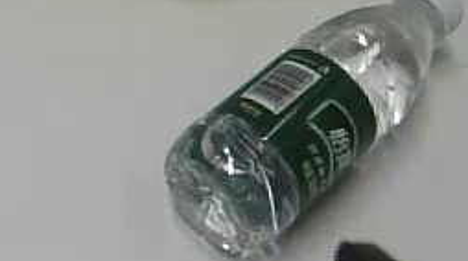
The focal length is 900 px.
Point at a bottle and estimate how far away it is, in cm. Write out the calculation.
Pixel: (308, 125)
Endpoints: (269, 62), (364, 155)
Size in pixels = √((364 - 269)² + (155 - 62)²) = 133 px
Physical size ≈ 5.7 cm
Distance = focal length · physical size / size in pixels = 900 · 5.7 / 133 = 38.6 cm
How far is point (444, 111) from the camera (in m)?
0.448
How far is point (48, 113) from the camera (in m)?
0.457
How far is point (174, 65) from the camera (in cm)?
47.6
